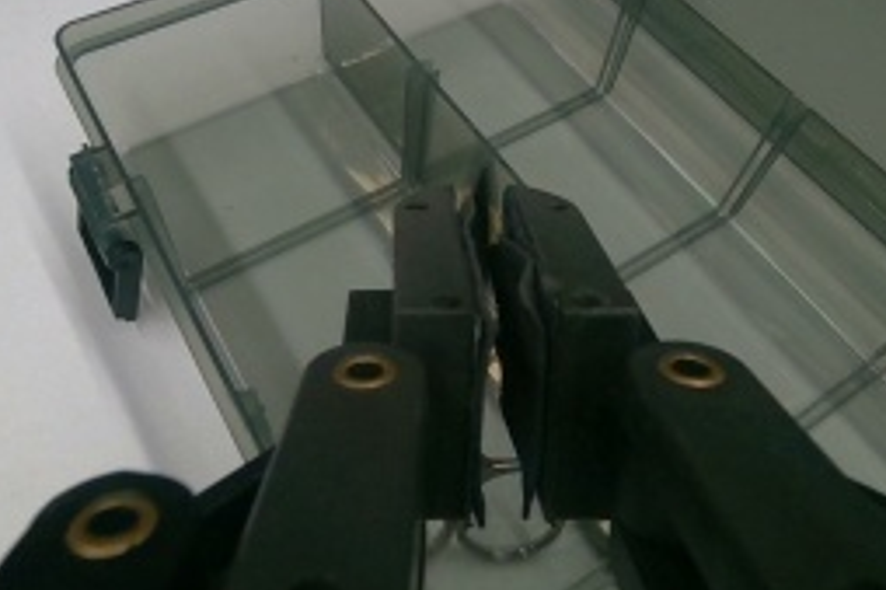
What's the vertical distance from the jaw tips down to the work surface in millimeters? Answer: around 60 mm
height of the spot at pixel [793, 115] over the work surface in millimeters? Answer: around 35 mm
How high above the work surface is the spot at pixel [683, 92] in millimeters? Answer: around 20 mm
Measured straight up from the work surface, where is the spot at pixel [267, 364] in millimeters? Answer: around 0 mm
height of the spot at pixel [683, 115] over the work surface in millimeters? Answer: around 15 mm
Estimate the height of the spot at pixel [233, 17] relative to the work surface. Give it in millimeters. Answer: around 30 mm
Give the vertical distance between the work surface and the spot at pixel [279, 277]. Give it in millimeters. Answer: around 0 mm
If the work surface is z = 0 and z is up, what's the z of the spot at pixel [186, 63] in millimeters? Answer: around 22 mm
